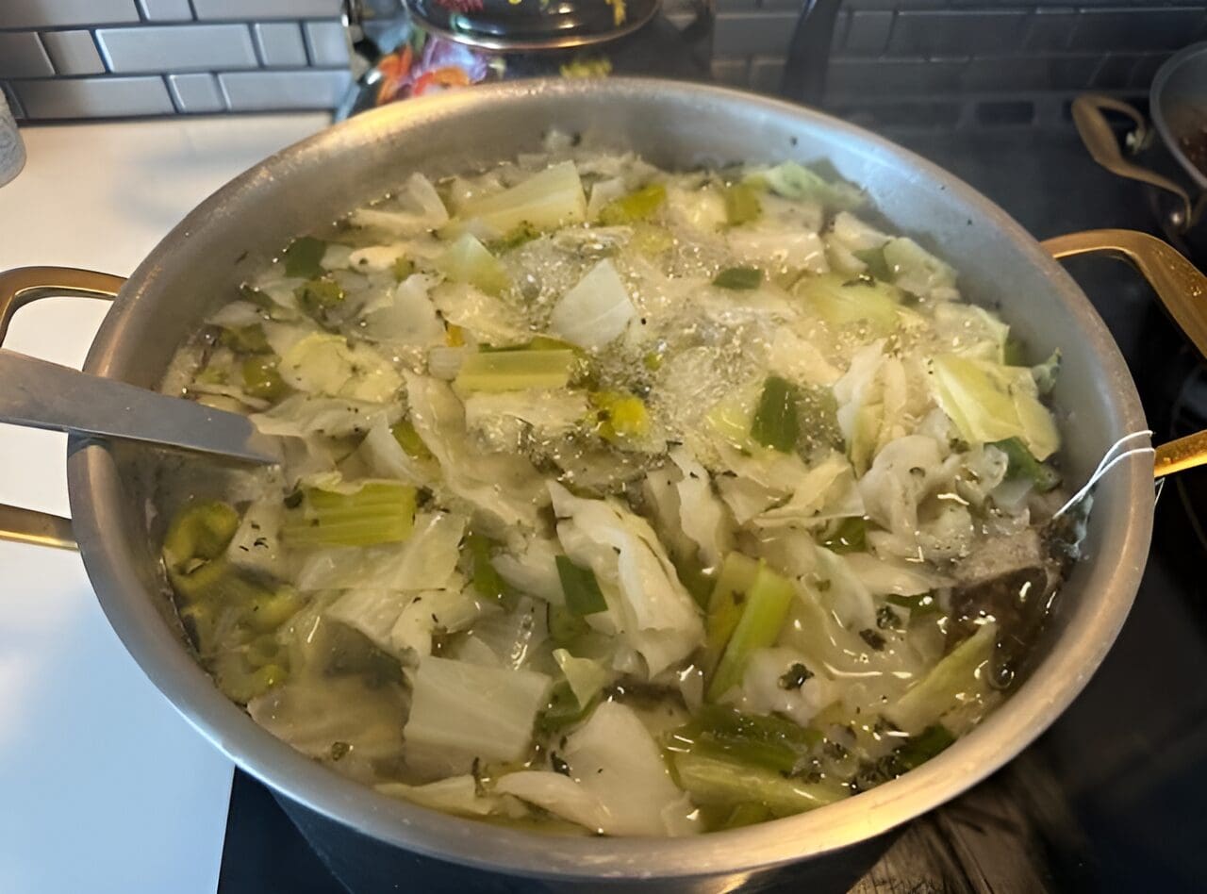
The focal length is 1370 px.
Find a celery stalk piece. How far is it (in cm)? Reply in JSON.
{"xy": [750, 786], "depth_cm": 39.7}
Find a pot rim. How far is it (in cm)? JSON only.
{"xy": [603, 852], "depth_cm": 34.1}
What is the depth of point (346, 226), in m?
0.536
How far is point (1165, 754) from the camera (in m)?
0.489
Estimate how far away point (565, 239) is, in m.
0.528
